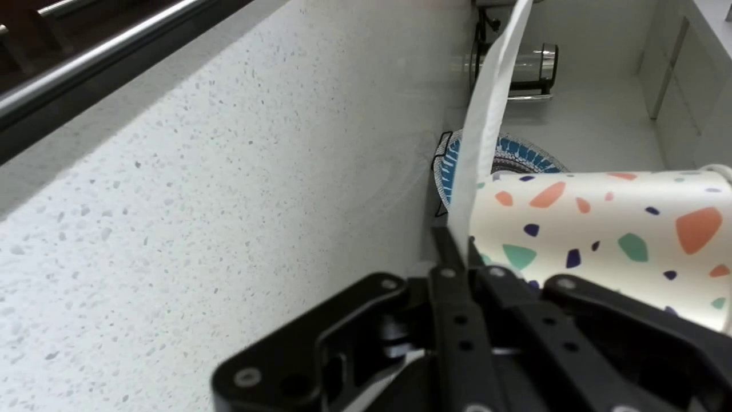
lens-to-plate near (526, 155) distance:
39.6 inches.
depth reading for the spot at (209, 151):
9.7 inches.
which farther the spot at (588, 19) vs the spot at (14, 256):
The spot at (588, 19).
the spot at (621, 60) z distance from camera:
52.7 inches.
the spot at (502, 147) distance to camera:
39.5 inches.
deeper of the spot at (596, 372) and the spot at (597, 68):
The spot at (597, 68).
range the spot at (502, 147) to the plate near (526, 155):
2.4 inches.
